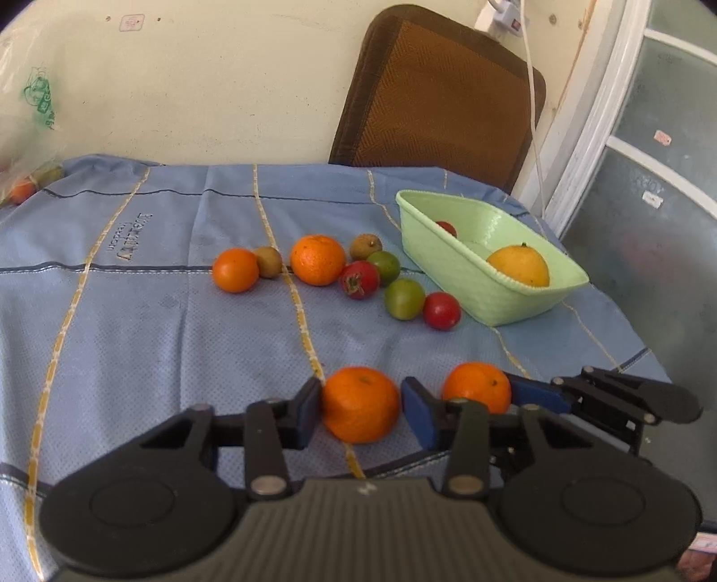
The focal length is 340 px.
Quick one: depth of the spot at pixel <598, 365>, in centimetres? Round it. Approximately 27cm.
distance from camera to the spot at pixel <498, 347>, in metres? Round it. I'd estimate 0.24m.
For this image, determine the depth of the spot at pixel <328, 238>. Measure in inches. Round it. The depth is 9in.
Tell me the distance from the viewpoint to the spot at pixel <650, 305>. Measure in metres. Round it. I'd estimate 0.42m.
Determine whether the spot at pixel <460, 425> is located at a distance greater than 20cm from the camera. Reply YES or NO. NO
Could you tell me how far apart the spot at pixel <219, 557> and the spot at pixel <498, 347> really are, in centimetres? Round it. About 24cm, straight-line.
